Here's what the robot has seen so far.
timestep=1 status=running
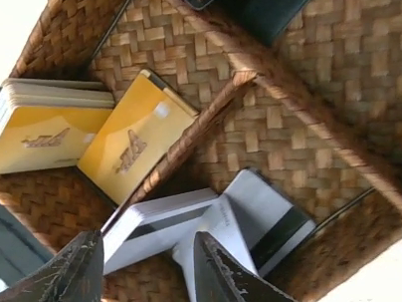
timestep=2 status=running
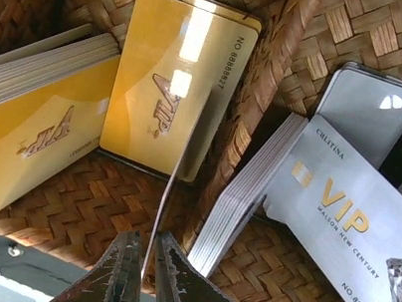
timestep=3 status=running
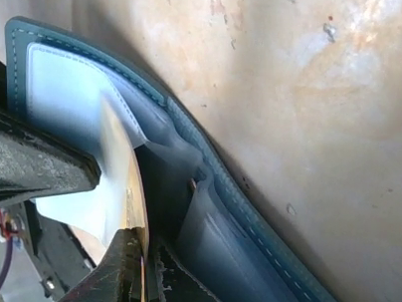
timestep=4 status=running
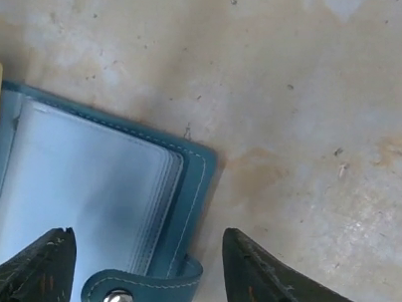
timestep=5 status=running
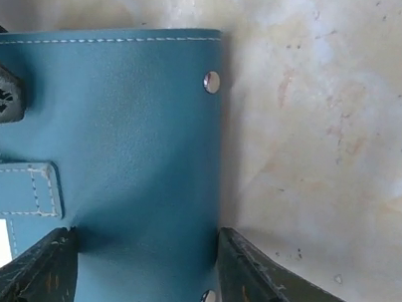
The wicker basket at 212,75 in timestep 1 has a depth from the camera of 10.6 inches.
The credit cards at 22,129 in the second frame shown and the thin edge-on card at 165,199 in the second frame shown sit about 3.3 inches from each other.
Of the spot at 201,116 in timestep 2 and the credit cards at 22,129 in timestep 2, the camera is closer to the credit cards at 22,129 in timestep 2.
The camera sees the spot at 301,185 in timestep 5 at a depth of 5.5 inches.
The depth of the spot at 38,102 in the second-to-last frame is 6.2 inches.
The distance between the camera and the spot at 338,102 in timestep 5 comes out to 5.2 inches.
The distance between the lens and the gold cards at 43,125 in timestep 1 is 9.6 inches.
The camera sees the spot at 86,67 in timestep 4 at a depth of 6.5 inches.
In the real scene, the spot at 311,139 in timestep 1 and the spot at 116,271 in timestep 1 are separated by 5.6 inches, point to point.
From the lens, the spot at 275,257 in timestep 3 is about 4.0 inches away.
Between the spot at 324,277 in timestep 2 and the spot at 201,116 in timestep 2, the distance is 3.9 inches.
